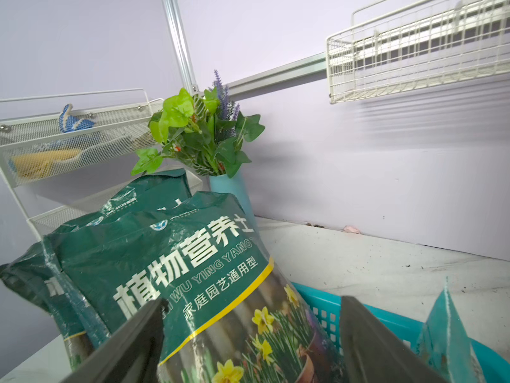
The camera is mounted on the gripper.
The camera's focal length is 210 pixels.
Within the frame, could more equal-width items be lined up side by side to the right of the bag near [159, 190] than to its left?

Yes

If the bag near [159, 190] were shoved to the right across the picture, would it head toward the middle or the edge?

The middle

